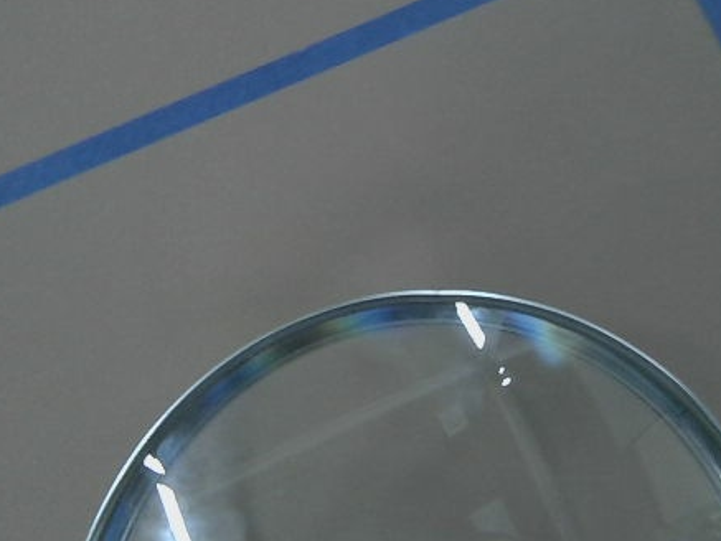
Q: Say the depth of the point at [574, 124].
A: 9.9 in
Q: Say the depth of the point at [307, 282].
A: 9.8 in
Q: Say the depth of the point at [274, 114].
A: 10.1 in
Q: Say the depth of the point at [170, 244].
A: 9.9 in
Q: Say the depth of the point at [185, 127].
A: 10.1 in
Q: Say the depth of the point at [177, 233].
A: 9.9 in
